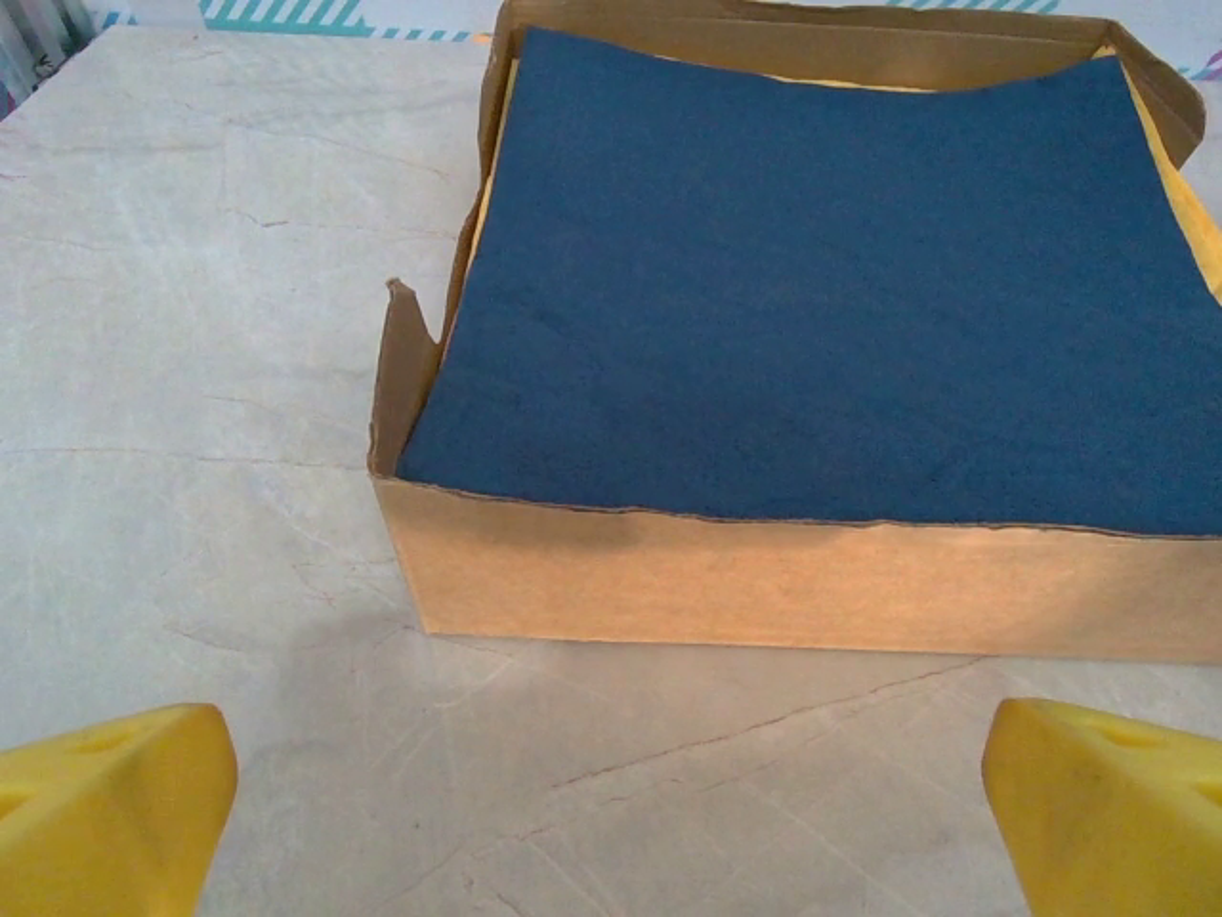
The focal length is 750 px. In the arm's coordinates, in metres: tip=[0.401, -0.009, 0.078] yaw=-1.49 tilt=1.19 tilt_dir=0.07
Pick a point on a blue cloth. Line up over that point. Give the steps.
Blue cloth: pixel (757, 297)
Where the gripper would land: (590, 869)
Gap right in the image ≈ 0.040 m
Gap up in the image ≈ 0.125 m
Image right, in the arm's axes = (cos(yaw), sin(yaw)) = (cos(-1.49), sin(-1.49)) = (0.081, -0.997)
Image up, in the arm's axes = (-sin(yaw), cos(yaw)) = (0.997, 0.081)
Move = gap right × image right + gap up × image up = 0.040 × (0.081, -0.997) + 0.125 × (0.997, 0.081) = (0.128, -0.030) m
Target = tip + move = (0.401, -0.009) + (0.128, -0.030) = (0.529, -0.039) m
Distance to move = √(0.128² + (-0.030)²) = 0.131 m
Lined up before moving (within 0.02 m)? 0.131 ≥ 0.02, so no
